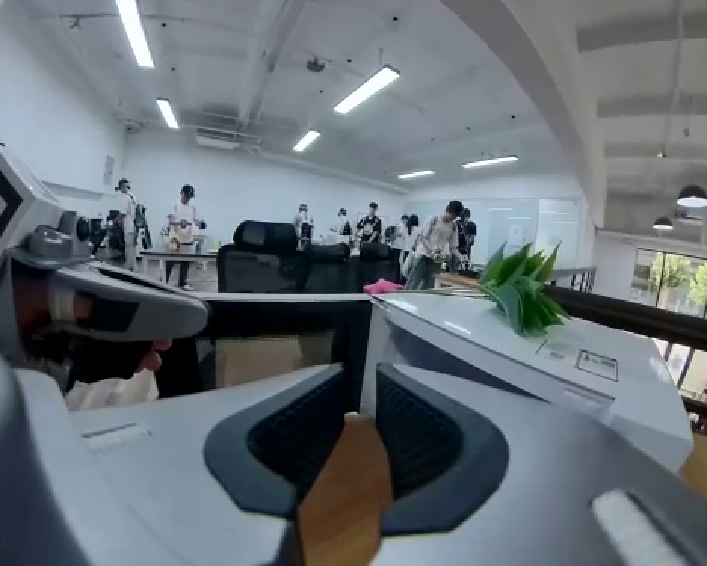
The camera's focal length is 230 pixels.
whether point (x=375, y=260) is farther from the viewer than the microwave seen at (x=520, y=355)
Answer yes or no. yes
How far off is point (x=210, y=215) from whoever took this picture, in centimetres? around 416.6 centimetres
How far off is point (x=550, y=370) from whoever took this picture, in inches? around 6.6 inches
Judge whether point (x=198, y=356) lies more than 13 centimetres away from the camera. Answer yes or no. yes
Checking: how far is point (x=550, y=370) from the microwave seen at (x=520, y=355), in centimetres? around 3.6 centimetres
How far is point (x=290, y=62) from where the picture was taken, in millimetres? around 2301 millimetres
